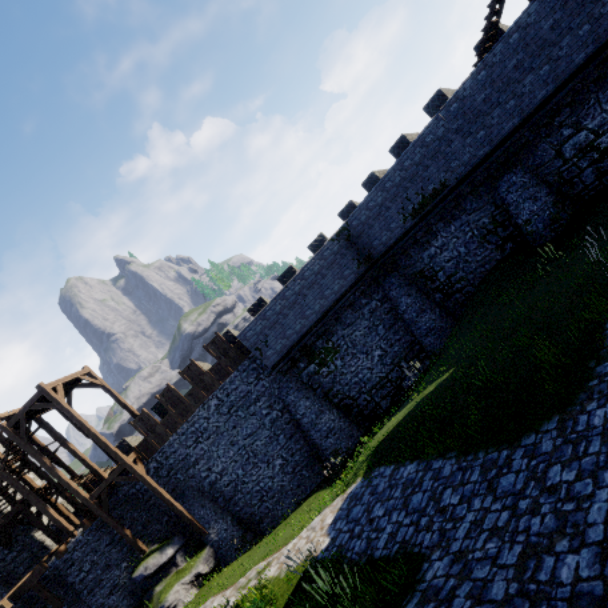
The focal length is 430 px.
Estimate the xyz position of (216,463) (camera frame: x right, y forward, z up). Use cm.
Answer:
(-477, 2529, -900)

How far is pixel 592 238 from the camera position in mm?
12989

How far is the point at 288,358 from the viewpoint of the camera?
940 inches

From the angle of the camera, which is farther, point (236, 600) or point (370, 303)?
point (370, 303)

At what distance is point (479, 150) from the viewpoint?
53.3 feet

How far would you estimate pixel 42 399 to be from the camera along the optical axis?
25206 mm

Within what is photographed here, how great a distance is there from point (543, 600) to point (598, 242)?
1107 cm

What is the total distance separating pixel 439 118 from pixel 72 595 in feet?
100

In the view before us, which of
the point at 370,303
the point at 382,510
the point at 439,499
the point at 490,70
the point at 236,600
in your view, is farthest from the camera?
the point at 370,303

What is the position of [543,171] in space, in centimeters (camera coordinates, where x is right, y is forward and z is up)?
(952, 1575, 527)

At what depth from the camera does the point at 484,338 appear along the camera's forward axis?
14.1 m

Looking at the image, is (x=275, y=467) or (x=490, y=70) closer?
(x=490, y=70)

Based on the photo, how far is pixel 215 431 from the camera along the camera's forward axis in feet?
82.4

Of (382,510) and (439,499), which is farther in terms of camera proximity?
(382,510)

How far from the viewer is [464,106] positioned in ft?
51.3

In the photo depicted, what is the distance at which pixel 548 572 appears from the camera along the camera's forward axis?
5.37 meters

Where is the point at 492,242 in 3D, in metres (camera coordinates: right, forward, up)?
(8.74, 18.67, 2.87)

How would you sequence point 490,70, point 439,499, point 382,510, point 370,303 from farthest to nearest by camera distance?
1. point 370,303
2. point 490,70
3. point 382,510
4. point 439,499

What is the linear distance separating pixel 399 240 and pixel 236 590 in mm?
15899

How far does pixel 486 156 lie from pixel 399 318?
10062 mm

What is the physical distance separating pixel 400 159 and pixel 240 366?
46.0 feet

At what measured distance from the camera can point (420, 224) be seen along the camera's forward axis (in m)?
19.9

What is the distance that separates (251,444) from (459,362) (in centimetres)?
1463
